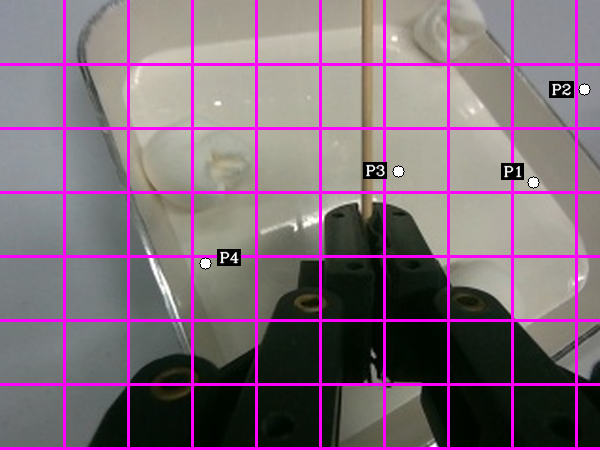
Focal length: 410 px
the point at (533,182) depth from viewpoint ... 15.3 centimeters
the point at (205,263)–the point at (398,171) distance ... 7.3 centimeters
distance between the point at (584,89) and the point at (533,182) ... 8.2 centimeters
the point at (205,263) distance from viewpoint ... 11.4 centimeters
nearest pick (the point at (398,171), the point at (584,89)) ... the point at (398,171)
